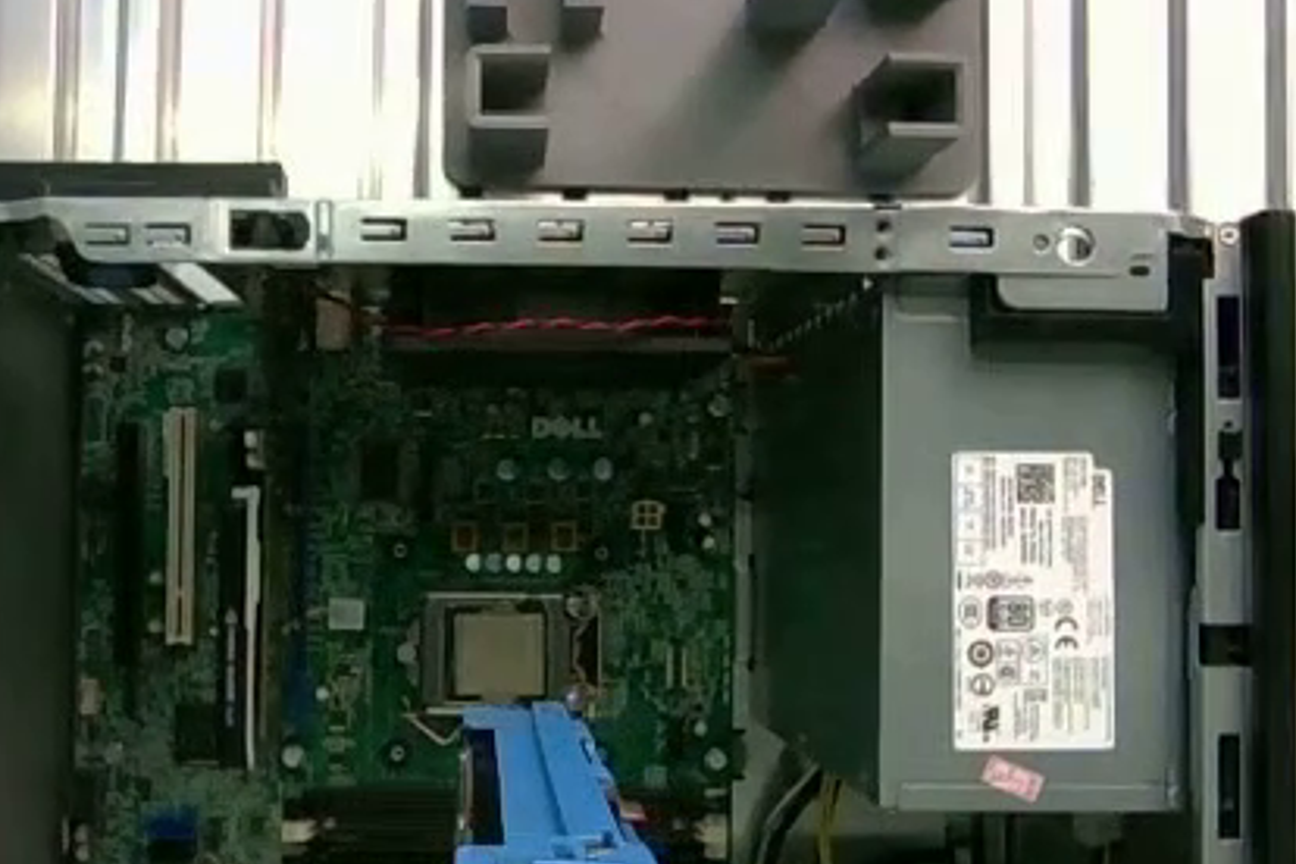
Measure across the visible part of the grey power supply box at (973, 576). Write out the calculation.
Physical span ≈ 13.3 cm
Edge pixels: (973, 295), (973, 809)
Apparent span = 809 - 295 = 514 px
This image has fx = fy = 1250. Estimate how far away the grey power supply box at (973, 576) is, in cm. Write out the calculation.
Depth = focal length × physical span / apparent span = 1250 × 13.3 / 514 = 32.3 cm
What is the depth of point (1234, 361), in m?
0.315
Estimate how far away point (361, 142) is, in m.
0.478
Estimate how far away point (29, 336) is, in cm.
37.7
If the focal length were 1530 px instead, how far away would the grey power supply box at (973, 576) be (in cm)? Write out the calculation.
Depth = focal length × physical span / apparent span = 1530 × 13.3 / 514 = 39.6 cm
